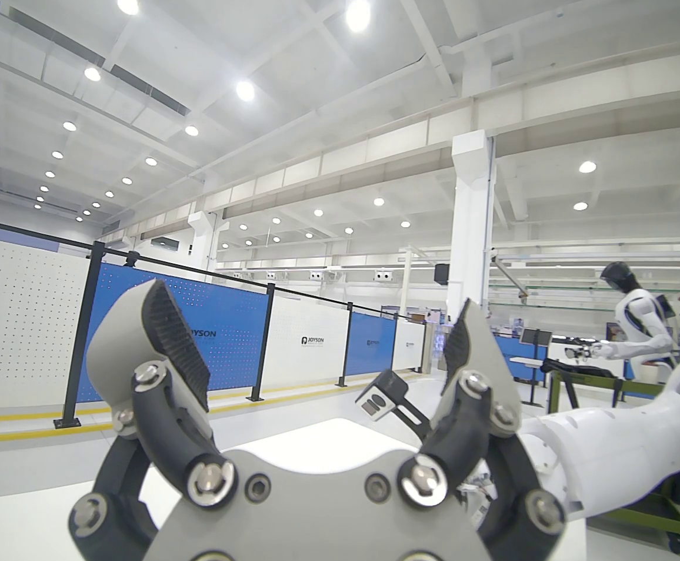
the surface at [59, 367] z-depth = 1.63 m.
the surface at [223, 304] range from camera = 2.47 m.
the surface at [258, 316] range from camera = 2.77 m.
